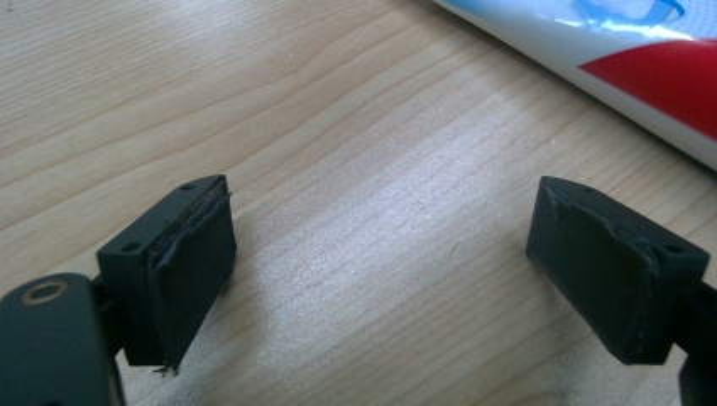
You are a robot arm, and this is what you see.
[request] How far apart, point to point, are point (372,271) and point (51,334)?
(a) 1.3 inches
(b) 5.8 inches
(c) 2.7 inches
[reply] c
[request] Which is closest to the camera between point (430,92) and point (416,357)?
(a) point (416,357)
(b) point (430,92)
[reply] a
[request] Between point (372,271) and point (51,334), what's closest to the camera?
(a) point (372,271)
(b) point (51,334)
[reply] b
[request] Find the depth of point (658,344).
(a) 2.6 inches
(b) 0.6 inches
(c) 1.0 inches
(d) 1.6 inches
[reply] a
